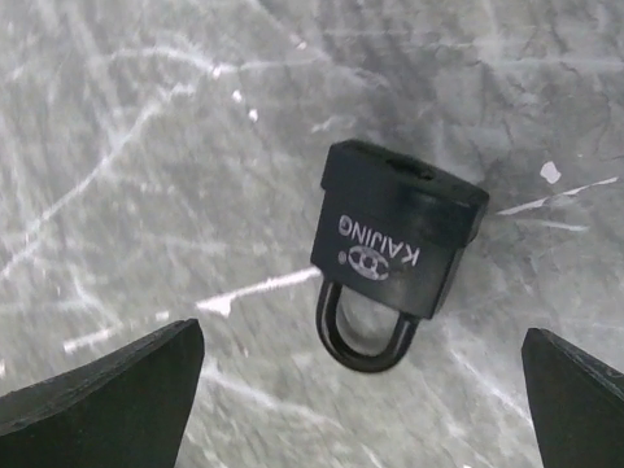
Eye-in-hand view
Quick check: the black padlock at pixel (404, 211) wider than 3.9 in? -> No.
How far into the scene is the black padlock at pixel (404, 211), counting from the camera? -> 7 in.
